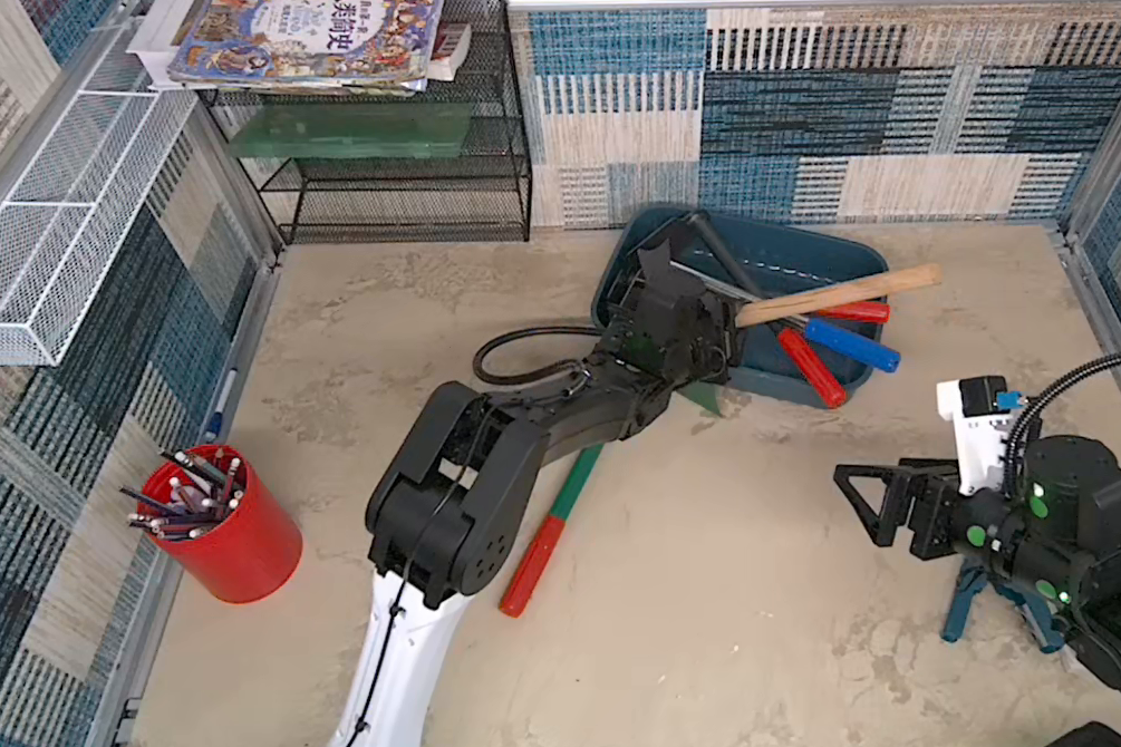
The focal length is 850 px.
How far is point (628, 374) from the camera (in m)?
0.807
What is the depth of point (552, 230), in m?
1.260
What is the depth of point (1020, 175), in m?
1.213
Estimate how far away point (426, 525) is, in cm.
57.9
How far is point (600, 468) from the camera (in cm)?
99.2
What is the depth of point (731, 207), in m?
1.253
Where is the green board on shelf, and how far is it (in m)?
(395, 132), 1.024 m
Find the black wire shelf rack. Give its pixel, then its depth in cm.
(444, 163), 117.3 cm
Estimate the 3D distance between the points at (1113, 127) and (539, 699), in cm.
99.9
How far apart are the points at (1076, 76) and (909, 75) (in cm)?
21.4
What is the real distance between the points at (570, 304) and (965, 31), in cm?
60.8
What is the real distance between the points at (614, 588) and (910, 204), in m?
0.717
